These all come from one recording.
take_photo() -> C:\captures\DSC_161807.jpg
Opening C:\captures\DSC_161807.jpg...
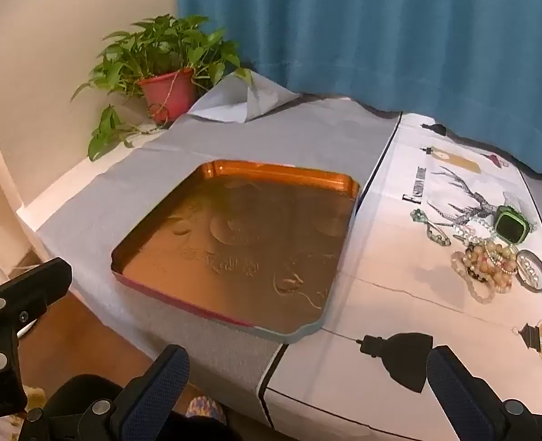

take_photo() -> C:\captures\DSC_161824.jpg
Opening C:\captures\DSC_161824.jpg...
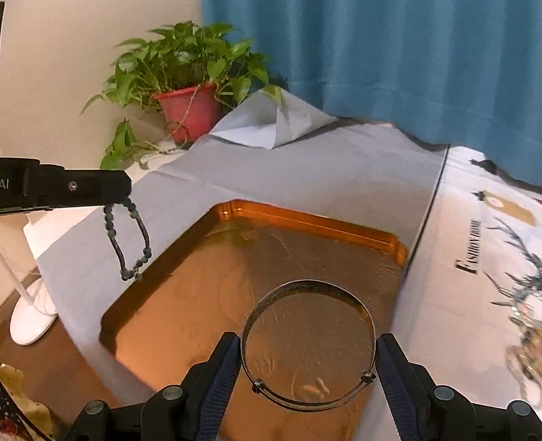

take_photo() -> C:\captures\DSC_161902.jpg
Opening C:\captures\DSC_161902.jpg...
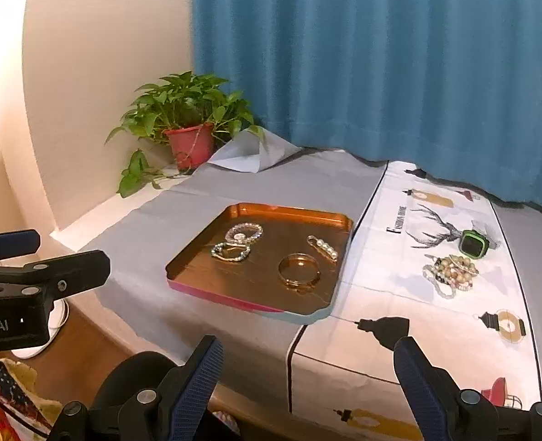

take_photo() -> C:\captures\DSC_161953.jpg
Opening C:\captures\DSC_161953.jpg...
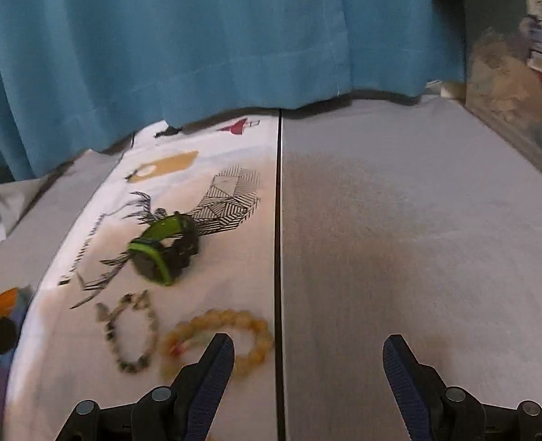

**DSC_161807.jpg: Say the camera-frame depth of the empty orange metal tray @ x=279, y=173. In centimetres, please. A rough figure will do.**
42 cm

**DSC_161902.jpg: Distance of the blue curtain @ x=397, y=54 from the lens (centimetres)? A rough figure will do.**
62 cm

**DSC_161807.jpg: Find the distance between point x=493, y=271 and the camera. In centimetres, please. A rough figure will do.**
25 cm

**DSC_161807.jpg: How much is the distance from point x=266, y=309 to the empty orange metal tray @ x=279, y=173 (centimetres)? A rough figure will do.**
23 cm

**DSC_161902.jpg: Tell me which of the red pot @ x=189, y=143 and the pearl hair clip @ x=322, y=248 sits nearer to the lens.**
the pearl hair clip

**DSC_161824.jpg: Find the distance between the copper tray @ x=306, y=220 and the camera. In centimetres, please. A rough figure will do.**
34 cm

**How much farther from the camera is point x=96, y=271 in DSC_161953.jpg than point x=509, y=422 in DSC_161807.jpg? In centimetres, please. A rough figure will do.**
22 cm

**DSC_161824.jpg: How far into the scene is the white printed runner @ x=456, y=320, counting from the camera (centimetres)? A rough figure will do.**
21 cm

